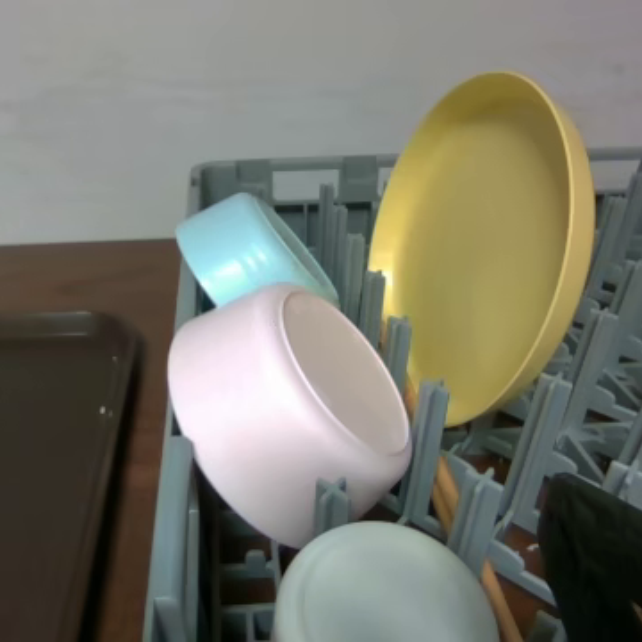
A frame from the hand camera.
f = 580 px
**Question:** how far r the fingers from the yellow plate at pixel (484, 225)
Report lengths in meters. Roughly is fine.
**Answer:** 0.27 meters

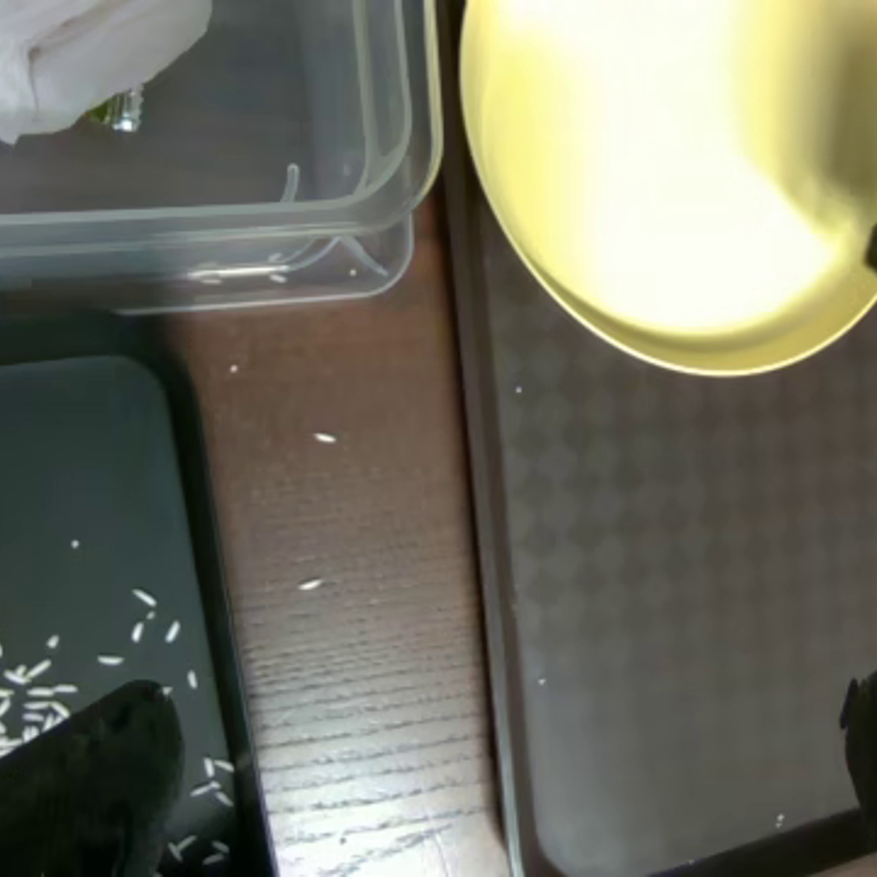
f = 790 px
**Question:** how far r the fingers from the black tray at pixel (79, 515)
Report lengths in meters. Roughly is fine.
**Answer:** 0.18 meters

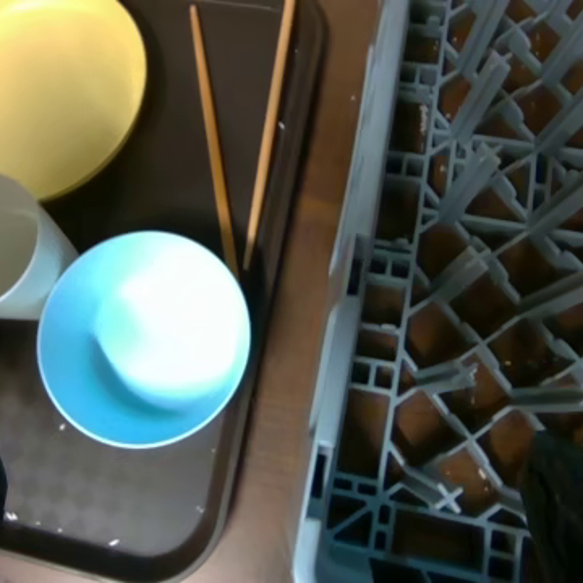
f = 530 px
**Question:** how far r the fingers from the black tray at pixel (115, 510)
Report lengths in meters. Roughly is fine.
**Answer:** 0.25 meters

